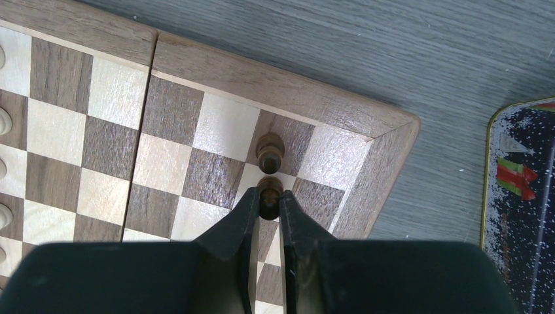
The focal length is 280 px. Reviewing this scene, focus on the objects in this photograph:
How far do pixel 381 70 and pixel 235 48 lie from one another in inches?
3.39

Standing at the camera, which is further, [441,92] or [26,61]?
[441,92]

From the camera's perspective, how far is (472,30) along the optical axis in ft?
0.52

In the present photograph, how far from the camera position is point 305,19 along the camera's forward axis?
15.7 cm

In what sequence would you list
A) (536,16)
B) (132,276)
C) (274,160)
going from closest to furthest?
(132,276) → (274,160) → (536,16)

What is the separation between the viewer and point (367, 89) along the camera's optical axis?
6.65 inches

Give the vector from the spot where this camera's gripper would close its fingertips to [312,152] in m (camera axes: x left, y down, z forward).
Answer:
(-0.024, -0.022, 0.006)

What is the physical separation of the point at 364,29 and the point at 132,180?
15.6 centimetres

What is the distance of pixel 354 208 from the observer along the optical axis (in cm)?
16.7

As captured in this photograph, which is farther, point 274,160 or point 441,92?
point 441,92

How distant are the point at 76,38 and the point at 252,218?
0.12 metres

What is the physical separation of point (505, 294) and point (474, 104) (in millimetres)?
179

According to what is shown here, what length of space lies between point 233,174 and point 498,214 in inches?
6.69

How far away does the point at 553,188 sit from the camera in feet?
0.46

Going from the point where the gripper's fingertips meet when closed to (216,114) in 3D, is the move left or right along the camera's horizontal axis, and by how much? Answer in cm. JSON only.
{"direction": "left", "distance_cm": 2.7}

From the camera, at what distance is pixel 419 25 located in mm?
158

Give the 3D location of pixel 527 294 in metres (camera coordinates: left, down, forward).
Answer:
(-0.152, 0.081, 0.169)

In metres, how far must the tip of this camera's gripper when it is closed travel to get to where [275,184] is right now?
0.007

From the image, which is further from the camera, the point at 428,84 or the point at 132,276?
the point at 428,84

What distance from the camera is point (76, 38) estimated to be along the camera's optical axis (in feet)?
0.44

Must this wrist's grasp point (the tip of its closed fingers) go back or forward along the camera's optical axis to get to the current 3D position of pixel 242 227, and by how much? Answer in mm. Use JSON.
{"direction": "back", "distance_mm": 59}

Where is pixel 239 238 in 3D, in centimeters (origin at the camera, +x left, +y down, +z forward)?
(1.0, 2.2, 8.1)

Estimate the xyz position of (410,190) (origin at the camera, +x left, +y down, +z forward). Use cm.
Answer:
(-9.2, 2.0, 19.0)

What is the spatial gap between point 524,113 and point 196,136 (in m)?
0.18

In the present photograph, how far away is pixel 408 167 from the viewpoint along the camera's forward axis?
18.5 centimetres

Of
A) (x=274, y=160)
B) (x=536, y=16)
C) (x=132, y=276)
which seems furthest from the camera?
(x=536, y=16)

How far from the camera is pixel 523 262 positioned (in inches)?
6.57
